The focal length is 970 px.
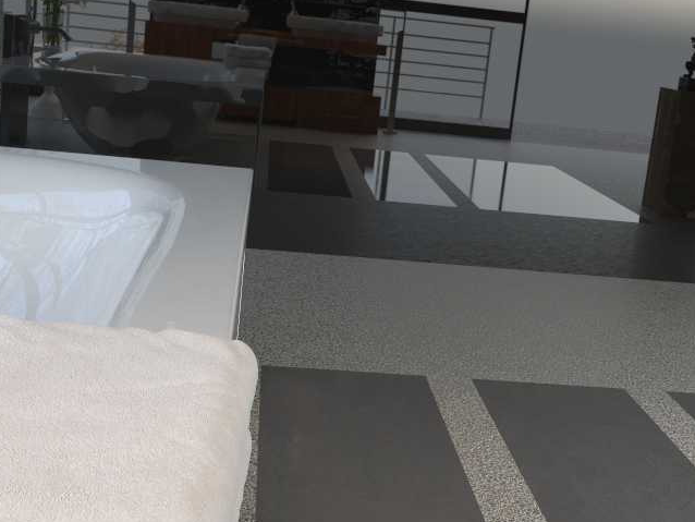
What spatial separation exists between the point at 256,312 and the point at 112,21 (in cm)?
126

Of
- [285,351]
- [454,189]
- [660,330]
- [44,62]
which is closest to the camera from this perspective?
[285,351]

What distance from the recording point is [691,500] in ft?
6.63

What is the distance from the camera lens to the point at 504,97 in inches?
142

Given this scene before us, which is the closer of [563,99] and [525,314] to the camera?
[525,314]

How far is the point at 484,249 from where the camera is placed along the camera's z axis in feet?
12.3

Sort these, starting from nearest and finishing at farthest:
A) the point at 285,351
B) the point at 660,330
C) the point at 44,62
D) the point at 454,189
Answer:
the point at 285,351, the point at 660,330, the point at 44,62, the point at 454,189

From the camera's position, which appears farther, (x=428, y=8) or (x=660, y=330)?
(x=428, y=8)

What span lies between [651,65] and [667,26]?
0.16m

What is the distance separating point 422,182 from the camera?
367cm

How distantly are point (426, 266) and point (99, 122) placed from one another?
1.33 metres

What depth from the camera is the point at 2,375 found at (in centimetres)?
71

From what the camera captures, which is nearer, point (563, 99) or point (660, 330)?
point (660, 330)

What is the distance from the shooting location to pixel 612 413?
244 centimetres

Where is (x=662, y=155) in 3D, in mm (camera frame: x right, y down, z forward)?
(1231, -412, 3718)

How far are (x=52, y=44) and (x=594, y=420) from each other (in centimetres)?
229

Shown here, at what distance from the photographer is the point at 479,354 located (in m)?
2.77

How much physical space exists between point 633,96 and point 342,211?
1.20 m

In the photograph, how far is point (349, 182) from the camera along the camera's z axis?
3654 millimetres

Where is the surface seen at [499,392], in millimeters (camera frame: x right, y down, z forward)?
(392, 338, 2504)

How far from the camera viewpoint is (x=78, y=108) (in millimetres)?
3511

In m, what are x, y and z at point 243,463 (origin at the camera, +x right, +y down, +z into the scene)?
(-0.08, 0.16, 0.79)

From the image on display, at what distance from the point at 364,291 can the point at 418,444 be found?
1.16 m
